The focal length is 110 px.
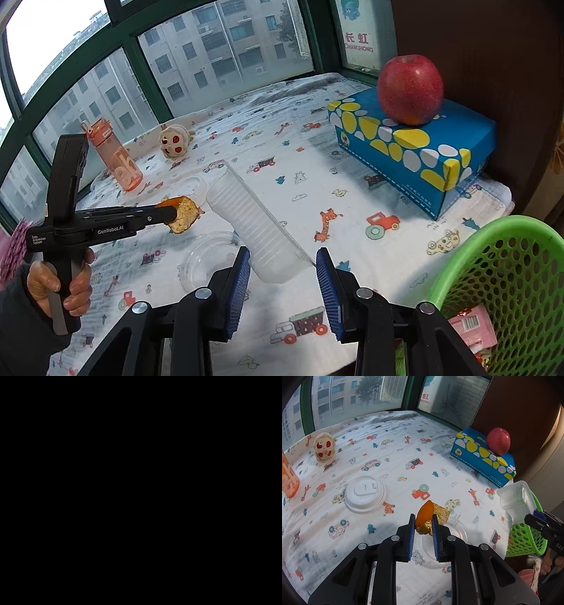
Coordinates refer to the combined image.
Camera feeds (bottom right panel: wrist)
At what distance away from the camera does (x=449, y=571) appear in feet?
0.491

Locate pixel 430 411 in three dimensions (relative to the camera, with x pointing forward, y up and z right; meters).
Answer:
(0.763, 0.682, 0.055)

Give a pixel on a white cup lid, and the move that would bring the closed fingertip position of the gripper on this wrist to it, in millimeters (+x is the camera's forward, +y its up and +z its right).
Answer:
(365, 494), offset (56, 25, -113)

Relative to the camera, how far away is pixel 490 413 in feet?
0.950

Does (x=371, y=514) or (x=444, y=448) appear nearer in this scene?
(x=371, y=514)

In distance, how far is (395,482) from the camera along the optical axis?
24.0 cm

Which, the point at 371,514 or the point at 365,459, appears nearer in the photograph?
the point at 371,514

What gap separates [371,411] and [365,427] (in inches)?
7.27

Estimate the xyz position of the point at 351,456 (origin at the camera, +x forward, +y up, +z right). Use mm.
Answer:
(257, 97, -211)

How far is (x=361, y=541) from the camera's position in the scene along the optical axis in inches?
5.94

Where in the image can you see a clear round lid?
(456, 529)

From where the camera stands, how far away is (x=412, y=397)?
1.709 ft

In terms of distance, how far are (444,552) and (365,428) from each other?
51.3 cm

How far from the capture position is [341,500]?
0.181m

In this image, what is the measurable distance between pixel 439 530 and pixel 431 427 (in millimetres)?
519

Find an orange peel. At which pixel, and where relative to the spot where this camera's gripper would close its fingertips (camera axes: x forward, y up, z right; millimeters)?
(425, 516), offset (-3, 2, 3)

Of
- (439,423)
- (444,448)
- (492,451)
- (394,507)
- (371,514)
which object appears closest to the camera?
(371,514)

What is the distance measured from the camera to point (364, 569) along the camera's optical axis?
0.153ft

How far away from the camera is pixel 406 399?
1.716 feet

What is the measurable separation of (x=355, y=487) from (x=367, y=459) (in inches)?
4.25
